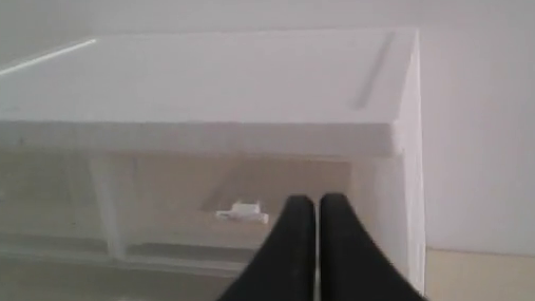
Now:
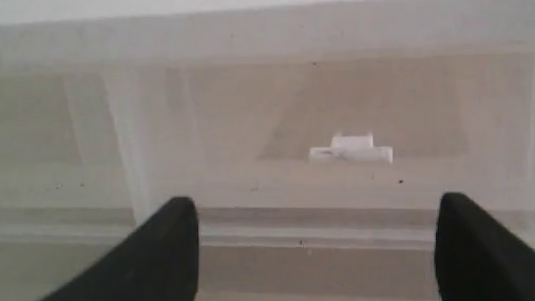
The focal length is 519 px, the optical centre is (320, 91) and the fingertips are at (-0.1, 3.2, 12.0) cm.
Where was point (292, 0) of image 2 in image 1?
[207, 118]
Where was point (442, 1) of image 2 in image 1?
[294, 128]
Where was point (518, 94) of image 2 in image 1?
[347, 184]
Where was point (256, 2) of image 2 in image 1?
[186, 116]
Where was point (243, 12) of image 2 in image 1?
[175, 124]
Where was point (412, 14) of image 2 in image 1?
[276, 134]
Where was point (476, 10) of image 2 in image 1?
[313, 135]
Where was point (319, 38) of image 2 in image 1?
[220, 145]
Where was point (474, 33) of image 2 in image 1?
[312, 149]
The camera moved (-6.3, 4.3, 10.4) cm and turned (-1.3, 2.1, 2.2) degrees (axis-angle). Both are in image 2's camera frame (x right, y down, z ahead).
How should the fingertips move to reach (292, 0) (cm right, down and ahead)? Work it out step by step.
Same point in image 1: (207, 118)
Lens distortion: small
Without the rotation = (207, 118) rotated by (1.3, -2.1, -2.2) degrees = (188, 111)
Disparity in y = 111 − 0 = 111 px
Pixels from centre = 111 − 91 = 20 px
Depth = (focal length × move down − pixels from centre × move ahead) ÷ disparity = (519 × 4.3 − 20 × 10.4) ÷ 111 = (2231.7 − 208) ÷ 111 = 2023.7 ÷ 111 = 18.2 cm
Right of the camera = (x − centre x) × depth ÷ focal length = (292 − 320) × 18.2 ÷ 519 = -1.0 cm
Down from the camera = (y − centre y) × depth ÷ focal length = (0 − 91) × 18.2 ÷ 519 = -3.2 cm
From the fingertips = (right, down, depth) − fingertips = (-1.0, -3.2, 18.2) − (-0.1, 3.2, 12.0) = (-0.9, -6.4, 6.2) cm
Would closing now pinch that exact spot? no
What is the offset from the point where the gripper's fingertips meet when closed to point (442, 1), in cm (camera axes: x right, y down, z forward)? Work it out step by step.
Same point in image 1: (294, 128)
Lens distortion: small
Without the rotation = (294, 128) rotated by (1.3, -2.1, -2.2) degrees = (276, 118)
Disparity in x = 276 − 442 = -166 px
Pixels from centre = 276 − 320 = -44 px
Depth = (focal length × move right − pixels from centre × move ahead) ÷ disparity = (519 × (-6.3) − (-44) × 10.4) ÷ (-166) = (-3269.7 − (-457.6)) ÷ (-166) = -2812.1 ÷ (-166) = 16.9 cm
Right of the camera = (x − centre x) × depth ÷ focal length = (442 − 320) × 16.9 ÷ 519 = 4.0 cm
Down from the camera = (y − centre y) × depth ÷ focal length = (1 − 91) × 16.9 ÷ 519 = -2.9 cm
From the fingertips = (right, down, depth) − fingertips = (4.0, -2.9, 16.9) − (-0.1, 3.2, 12.0) = (4.1, -6.1, 4.9) cm
Would closing now pinch that exact spot? no
